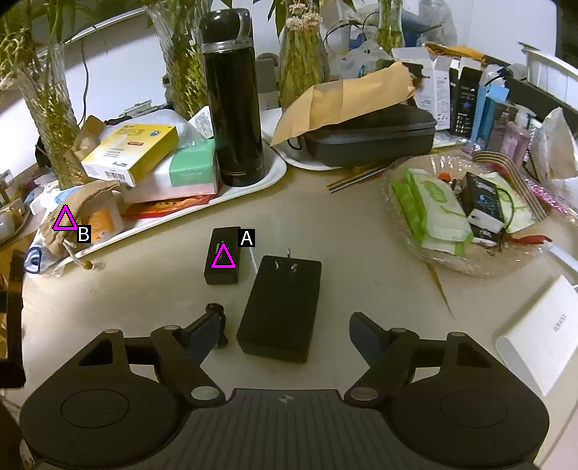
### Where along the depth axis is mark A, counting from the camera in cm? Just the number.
26.5

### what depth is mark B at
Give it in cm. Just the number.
24.3

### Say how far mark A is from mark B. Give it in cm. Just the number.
20.9

